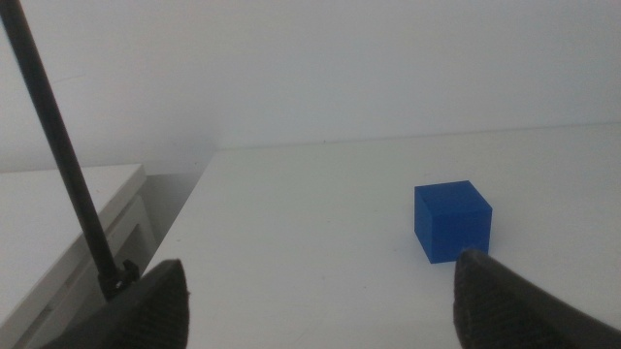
How far in the gripper's pointing direction does the blue cube at x=451, y=207 lie beyond the fingertips (cm)? Answer: 23.3
Tell me the sideways offset of the thin black rod at x=14, y=18 relative to the end effector. I need it in cm. Answer: left by 25.0
how far do the fingers have to go forward to get to the thin black rod at x=14, y=18
I need it in cm. Answer: 28.6
The blue cube at x=451, y=207: left or right of the hand? Answer: right
Give the vertical distance between the gripper's pointing direction and the thin black rod at x=14, y=18 in the hand-mounted camera view. I need it in cm. Answer: up by 6.3
